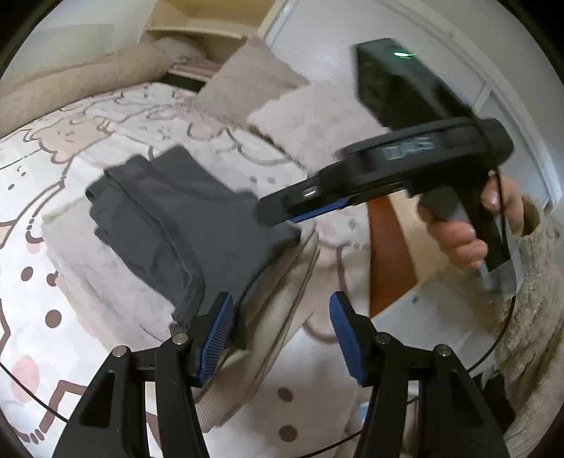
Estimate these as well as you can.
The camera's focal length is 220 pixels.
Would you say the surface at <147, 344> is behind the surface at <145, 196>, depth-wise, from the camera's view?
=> No.
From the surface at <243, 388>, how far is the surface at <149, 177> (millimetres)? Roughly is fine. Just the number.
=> 227
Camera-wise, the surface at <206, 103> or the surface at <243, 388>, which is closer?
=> surface at <243, 388>
